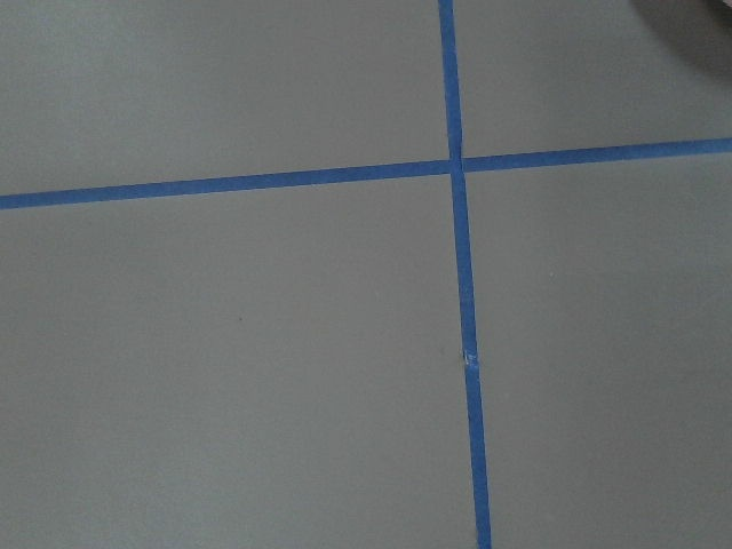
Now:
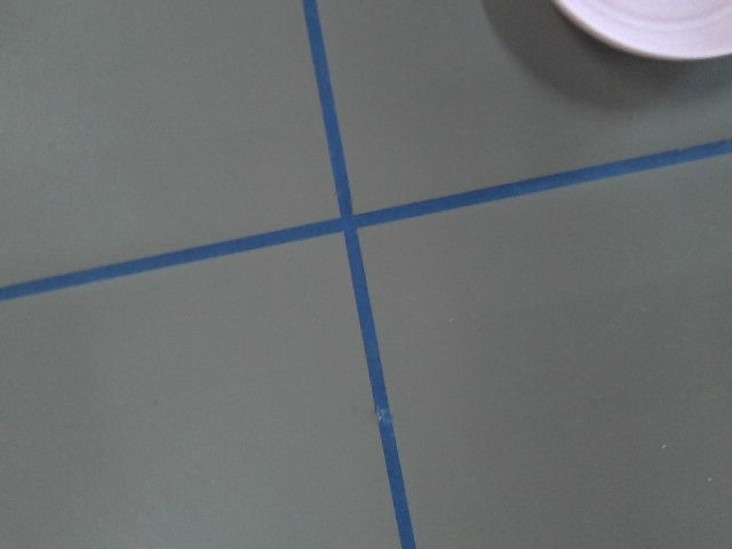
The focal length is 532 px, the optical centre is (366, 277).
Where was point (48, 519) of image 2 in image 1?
[141, 323]
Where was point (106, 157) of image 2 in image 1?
out of view
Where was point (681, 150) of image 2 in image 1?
out of view
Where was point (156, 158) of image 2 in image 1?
out of view
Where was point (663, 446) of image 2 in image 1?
out of view
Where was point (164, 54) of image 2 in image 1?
out of view
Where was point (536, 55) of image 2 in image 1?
out of view
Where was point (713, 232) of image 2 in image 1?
out of view
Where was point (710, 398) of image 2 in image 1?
out of view
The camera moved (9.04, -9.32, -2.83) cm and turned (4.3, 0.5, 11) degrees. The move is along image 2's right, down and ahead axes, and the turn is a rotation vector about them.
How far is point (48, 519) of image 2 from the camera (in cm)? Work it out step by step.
In image 1: (141, 323)
Lens distortion: small
Without the rotation = (141, 323) rotated by (-4.3, -0.5, -11) degrees = (150, 407)
Parallax in y = 407 - 519 = -112 px
Pixels from centre = 407 - 277 = 130 px
Depth = (focal length · move down - pixels from centre · move ahead) / parallax = (532 · (-9.32) - 130 · (-2.83)) / (-112) = (-4958.24 - (-367.9)) / (-112) = -4590.34 / (-112) = 41.0 cm
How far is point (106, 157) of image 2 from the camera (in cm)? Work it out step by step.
In image 1: out of view, so can't triangulate
Estimated depth ≈ 42.3 cm
